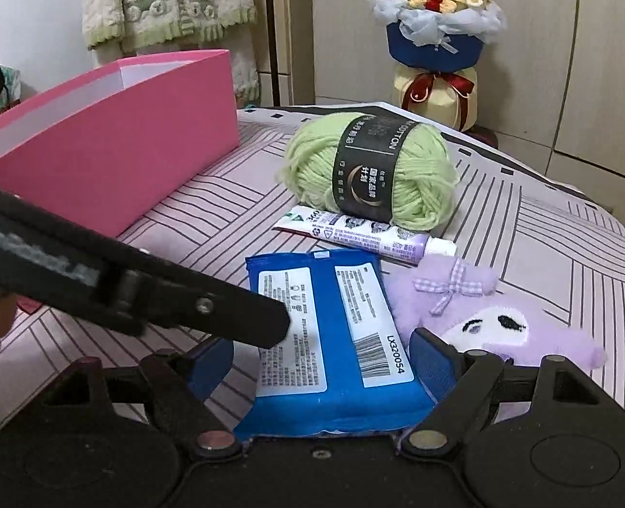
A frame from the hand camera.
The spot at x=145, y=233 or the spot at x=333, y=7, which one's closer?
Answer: spot at x=145, y=233
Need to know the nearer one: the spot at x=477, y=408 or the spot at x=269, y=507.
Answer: spot at x=269, y=507
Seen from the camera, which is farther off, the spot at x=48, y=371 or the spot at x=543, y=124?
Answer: spot at x=543, y=124
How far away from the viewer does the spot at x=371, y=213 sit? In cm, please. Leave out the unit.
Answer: 23.4
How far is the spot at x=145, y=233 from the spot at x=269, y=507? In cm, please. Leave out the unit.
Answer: 26.5
